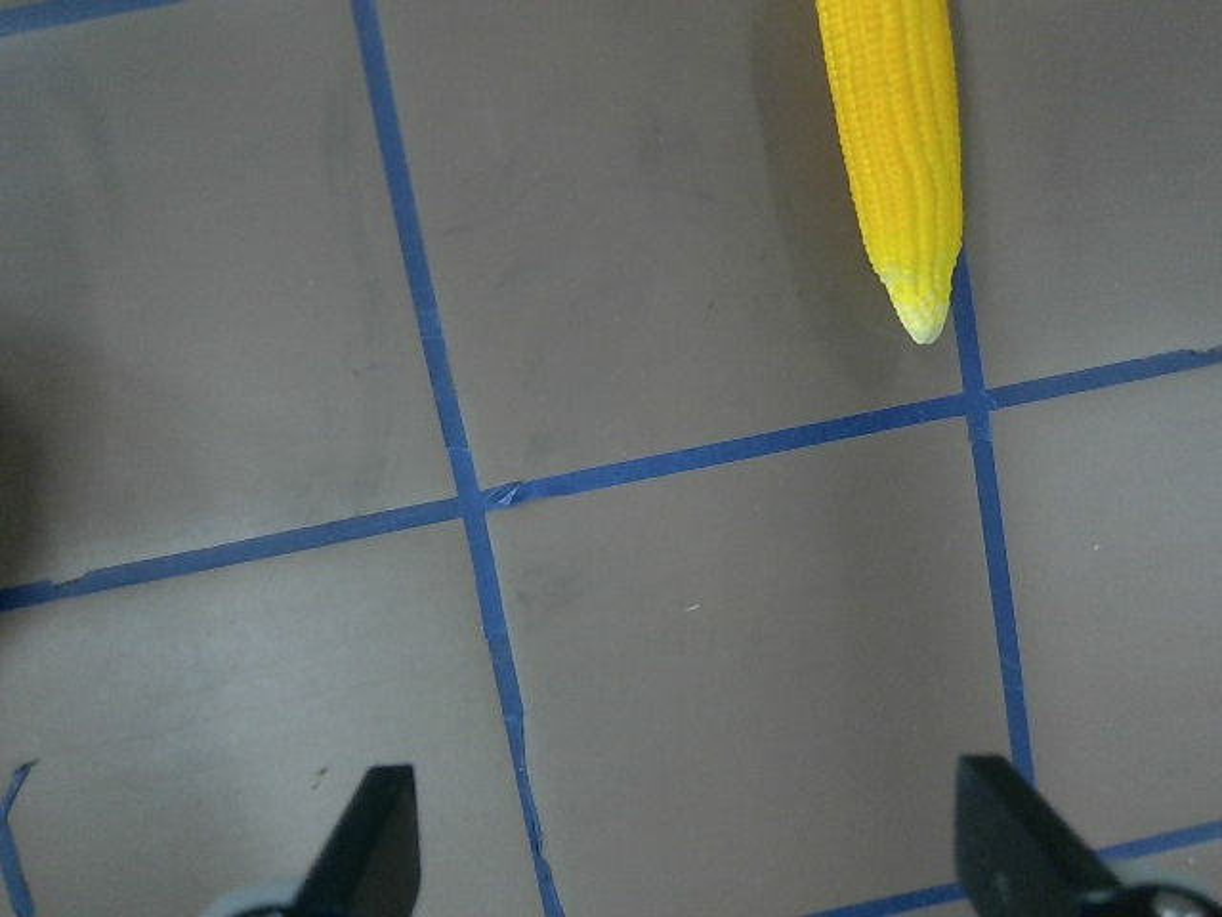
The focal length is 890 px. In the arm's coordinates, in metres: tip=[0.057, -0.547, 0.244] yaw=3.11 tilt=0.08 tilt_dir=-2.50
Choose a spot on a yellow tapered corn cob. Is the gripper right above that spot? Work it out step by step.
Yellow tapered corn cob: pixel (896, 134)
Spot straight below the gripper: (613, 556)
Error right in the picture ≈ 0.115 m
Error up in the picture ≈ 0.174 m
Picture right, in the arm's axes = (cos(yaw), sin(yaw)) = (cos(3.11), sin(3.11)) = (-1.000, 0.032)
Picture up, in the arm's axes = (-sin(yaw), cos(yaw)) = (-0.032, -1.000)
Move = error right * picture right + error up * picture up = 0.115 * (-1.000, 0.032) + 0.174 * (-0.032, -1.000) = (-0.121, -0.170) m
Goal = tip + move = (0.057, -0.547) + (-0.121, -0.170) = (-0.064, -0.717) m
Distance to move = sqrt((-0.121)^2 + (-0.170)^2) = 0.209 m
Lined up (within 0.02 m)? 0.209 >= 0.02, so no
